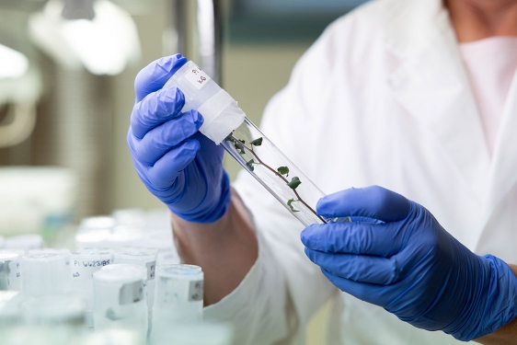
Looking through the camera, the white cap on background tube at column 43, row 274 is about 49.8 cm away.
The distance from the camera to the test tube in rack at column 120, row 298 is 44.9 cm.
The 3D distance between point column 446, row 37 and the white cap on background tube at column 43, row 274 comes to 45.3 cm.
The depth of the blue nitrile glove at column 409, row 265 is 51.8 cm.
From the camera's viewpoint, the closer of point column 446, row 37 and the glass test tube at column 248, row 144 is the glass test tube at column 248, row 144.
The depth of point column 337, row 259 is 53.1 cm.
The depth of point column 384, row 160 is 72.1 cm.
